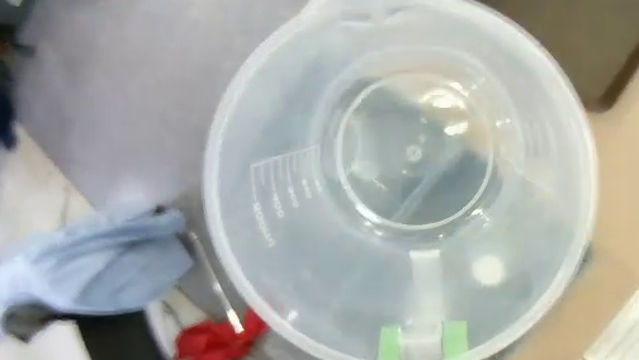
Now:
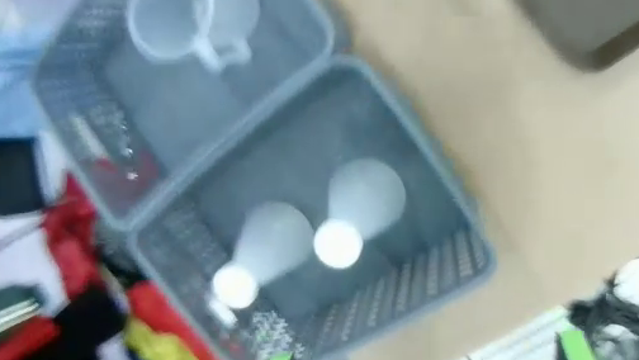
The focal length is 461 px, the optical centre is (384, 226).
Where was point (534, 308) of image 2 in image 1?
[627, 292]
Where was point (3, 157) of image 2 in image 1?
[117, 333]
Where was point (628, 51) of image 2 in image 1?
[620, 89]
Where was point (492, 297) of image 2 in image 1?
[595, 294]
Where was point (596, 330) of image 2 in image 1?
out of view
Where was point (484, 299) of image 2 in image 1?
[590, 298]
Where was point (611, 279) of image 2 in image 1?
out of view
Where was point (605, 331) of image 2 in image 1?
out of view
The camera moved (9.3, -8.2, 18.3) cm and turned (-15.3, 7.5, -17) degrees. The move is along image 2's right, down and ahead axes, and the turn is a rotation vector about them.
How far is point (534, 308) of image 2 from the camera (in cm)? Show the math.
Match in image 1: (627, 292)
Lens distortion: too large to triangulate
Depth by eye ~ 53.1 cm
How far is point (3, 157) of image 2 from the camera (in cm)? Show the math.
Match in image 1: (117, 333)
Lens distortion: too large to triangulate
Depth by eye ~ 113.5 cm
